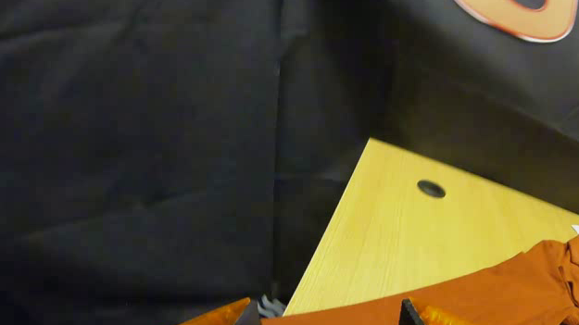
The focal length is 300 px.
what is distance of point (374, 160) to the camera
54.4 cm
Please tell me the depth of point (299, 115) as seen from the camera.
60.2 cm
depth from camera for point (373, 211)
38.8 cm
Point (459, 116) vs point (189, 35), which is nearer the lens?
point (189, 35)
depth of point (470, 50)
42.5 cm
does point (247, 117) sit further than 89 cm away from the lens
no
